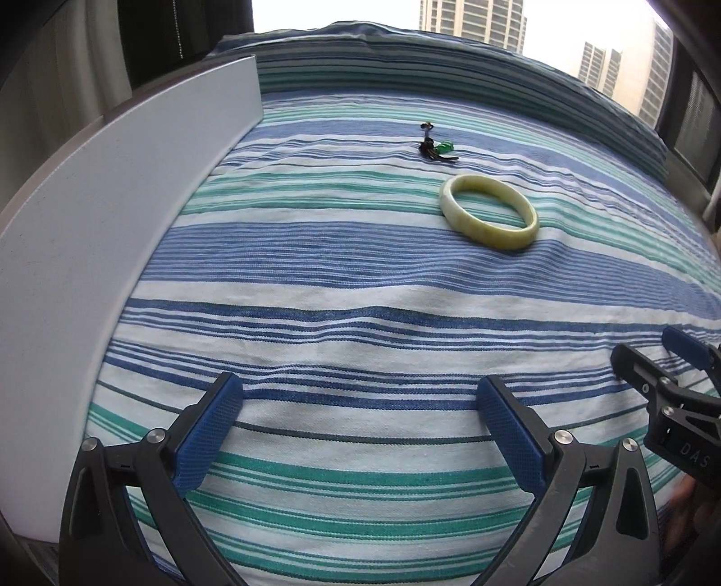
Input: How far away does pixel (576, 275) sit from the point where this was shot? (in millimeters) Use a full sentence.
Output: Relative to the camera, pixel (576, 275) sits at a depth of 147 millimeters.
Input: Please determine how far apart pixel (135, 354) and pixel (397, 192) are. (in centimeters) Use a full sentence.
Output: Pixel (135, 354) and pixel (397, 192) are 19.9 centimeters apart.
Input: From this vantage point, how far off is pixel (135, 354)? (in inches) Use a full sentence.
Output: The distance from the camera to pixel (135, 354) is 4.4 inches.
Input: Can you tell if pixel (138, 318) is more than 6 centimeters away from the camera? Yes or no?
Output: yes
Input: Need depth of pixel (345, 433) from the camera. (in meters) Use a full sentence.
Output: Along the camera's viewing axis, pixel (345, 433) is 0.098 meters out.
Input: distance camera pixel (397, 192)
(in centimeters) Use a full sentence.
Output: Pixel (397, 192) is at a depth of 18.9 centimeters.
